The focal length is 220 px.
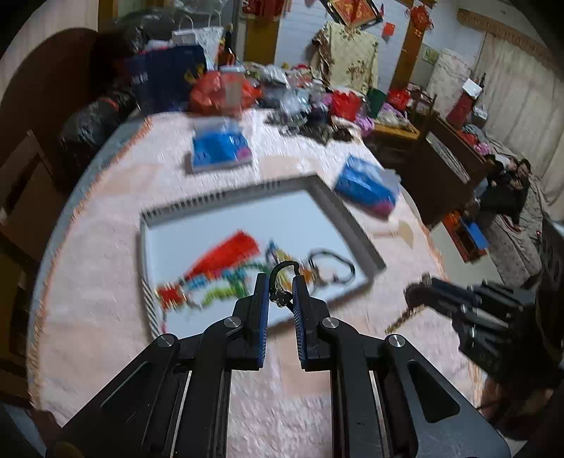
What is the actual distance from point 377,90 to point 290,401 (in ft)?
7.34

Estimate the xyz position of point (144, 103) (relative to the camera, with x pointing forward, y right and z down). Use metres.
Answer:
(0.576, -0.488, -0.461)

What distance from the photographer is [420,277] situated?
335 mm

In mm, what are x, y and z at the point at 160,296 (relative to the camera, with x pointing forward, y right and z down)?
(256, -162, 90)

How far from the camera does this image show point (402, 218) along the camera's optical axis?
422 millimetres

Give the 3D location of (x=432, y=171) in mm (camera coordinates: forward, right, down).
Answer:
(734, 657, -256)

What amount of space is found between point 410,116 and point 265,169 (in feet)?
10.25

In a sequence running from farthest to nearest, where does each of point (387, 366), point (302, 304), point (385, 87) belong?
point (385, 87) > point (302, 304) > point (387, 366)

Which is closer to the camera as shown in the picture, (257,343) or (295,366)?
(257,343)

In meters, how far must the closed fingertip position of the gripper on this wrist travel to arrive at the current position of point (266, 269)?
0.18

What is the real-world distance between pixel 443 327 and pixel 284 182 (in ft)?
1.32

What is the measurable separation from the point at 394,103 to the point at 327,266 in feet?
10.89

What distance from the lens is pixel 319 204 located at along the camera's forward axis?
0.41m

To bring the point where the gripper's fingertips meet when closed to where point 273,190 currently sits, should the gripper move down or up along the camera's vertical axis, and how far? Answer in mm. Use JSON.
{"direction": "up", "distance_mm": 110}

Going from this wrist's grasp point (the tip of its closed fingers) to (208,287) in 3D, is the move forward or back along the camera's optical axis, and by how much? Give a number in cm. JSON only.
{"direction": "forward", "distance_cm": 15.3}

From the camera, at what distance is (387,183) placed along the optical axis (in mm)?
386

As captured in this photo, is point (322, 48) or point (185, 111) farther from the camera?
point (322, 48)

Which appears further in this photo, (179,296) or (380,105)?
(380,105)

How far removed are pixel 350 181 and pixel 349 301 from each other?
233 mm

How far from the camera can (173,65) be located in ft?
1.69

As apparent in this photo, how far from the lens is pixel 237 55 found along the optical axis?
1.90 meters

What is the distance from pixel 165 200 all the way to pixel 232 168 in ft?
0.52

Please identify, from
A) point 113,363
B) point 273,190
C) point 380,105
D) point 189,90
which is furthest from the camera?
point 380,105

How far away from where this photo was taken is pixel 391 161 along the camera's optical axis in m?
1.94

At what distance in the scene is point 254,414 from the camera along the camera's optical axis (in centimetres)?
18.8

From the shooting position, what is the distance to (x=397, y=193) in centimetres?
38.9

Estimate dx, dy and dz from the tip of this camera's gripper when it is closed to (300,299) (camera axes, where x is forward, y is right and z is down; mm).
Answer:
(-32, 11, -3)
